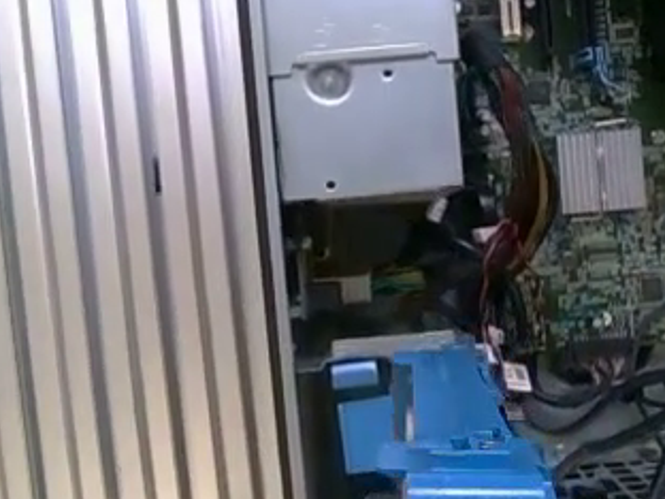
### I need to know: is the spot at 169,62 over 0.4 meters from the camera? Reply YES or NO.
YES

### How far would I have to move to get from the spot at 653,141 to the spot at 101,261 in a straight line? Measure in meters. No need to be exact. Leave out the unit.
0.31

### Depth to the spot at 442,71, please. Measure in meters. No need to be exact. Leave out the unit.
0.30

